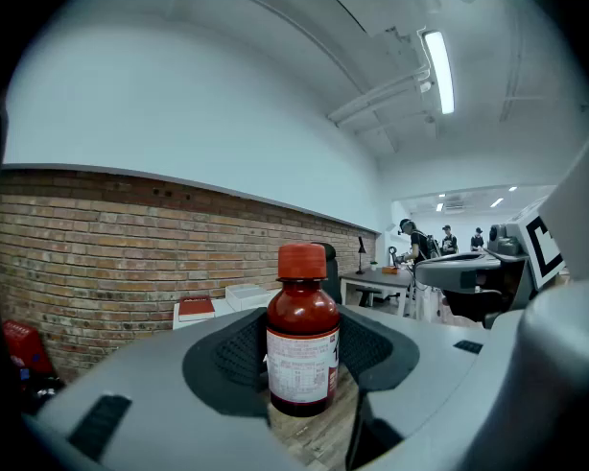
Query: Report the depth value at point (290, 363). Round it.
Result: 7 centimetres
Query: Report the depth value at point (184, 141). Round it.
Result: 56 centimetres
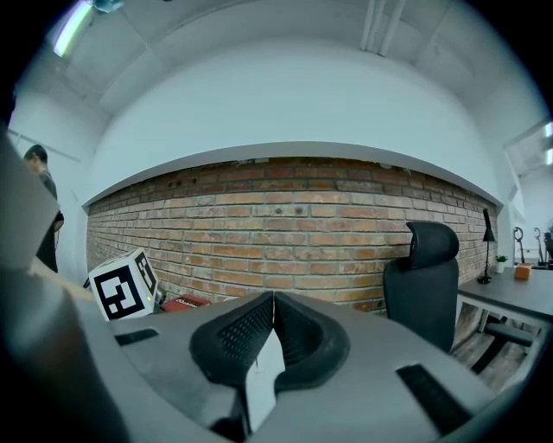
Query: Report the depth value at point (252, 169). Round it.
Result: 54 centimetres
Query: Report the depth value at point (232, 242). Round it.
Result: 52 centimetres
